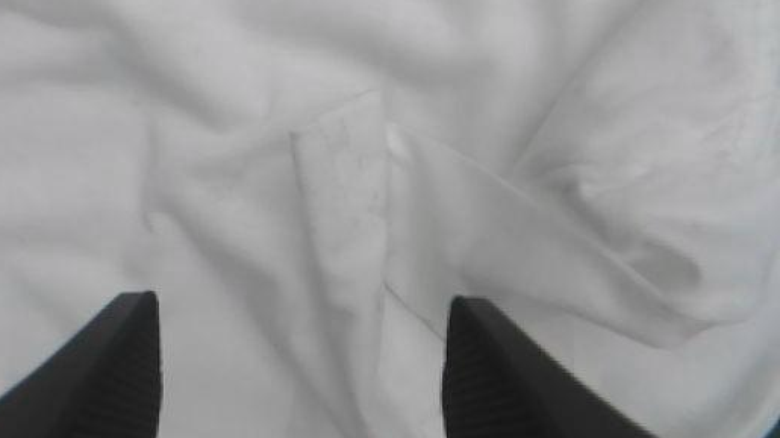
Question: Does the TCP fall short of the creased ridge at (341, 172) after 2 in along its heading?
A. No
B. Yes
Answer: B. Yes

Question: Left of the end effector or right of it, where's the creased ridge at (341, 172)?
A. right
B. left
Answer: A. right

